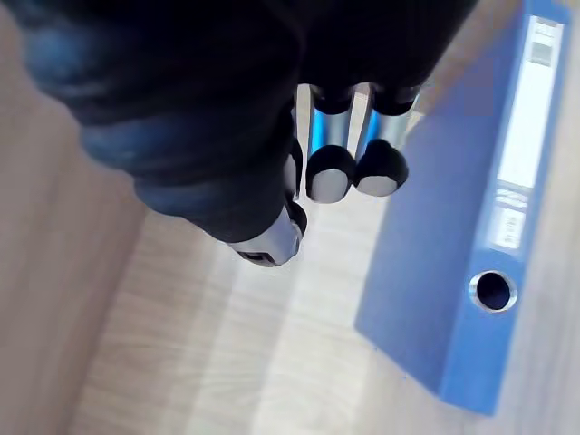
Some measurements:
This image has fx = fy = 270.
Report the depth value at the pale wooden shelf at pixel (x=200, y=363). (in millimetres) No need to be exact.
350 millimeters
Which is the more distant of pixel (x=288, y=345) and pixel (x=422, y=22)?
pixel (x=288, y=345)
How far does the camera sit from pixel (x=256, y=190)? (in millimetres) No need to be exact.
66 millimeters
